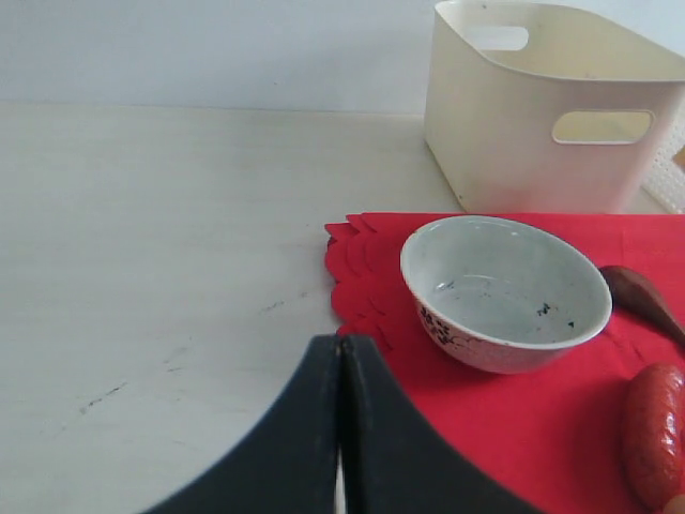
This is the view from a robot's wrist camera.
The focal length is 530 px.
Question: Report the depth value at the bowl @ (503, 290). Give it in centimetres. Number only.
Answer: 37

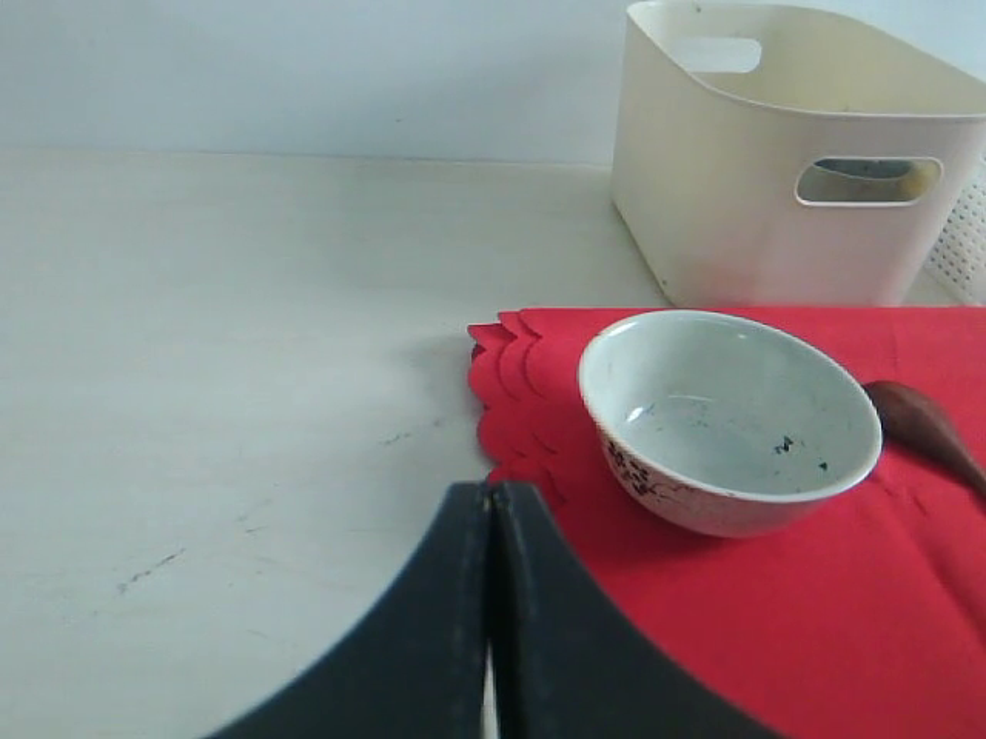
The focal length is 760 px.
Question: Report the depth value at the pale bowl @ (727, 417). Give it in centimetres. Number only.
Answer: 36

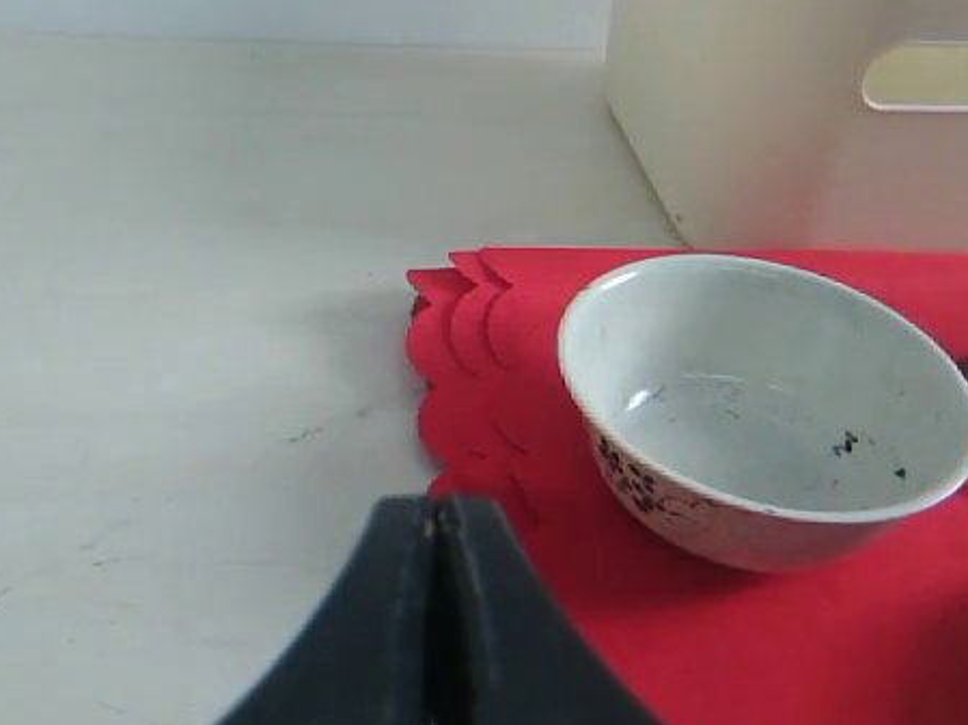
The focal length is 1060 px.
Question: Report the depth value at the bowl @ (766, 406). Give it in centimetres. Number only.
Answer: 37

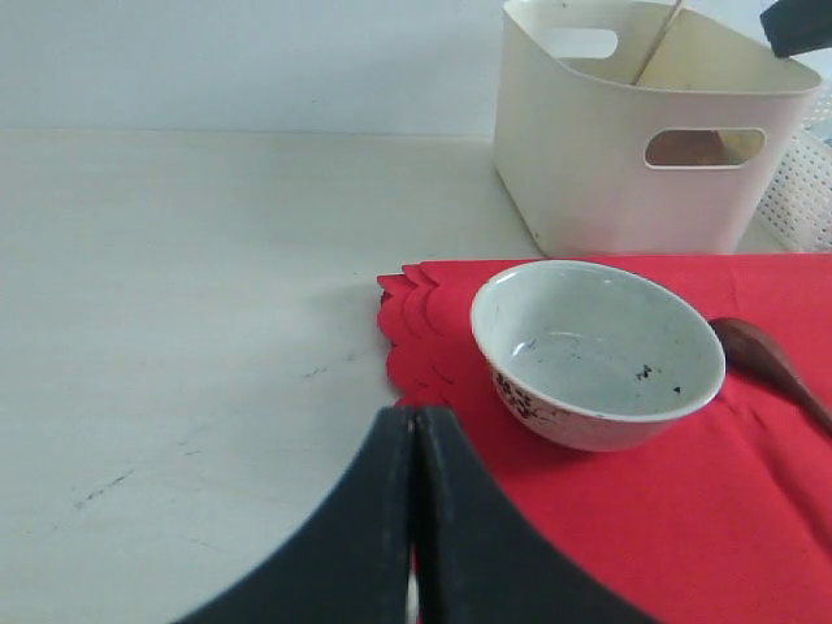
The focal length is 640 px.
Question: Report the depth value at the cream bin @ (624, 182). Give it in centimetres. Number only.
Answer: 42

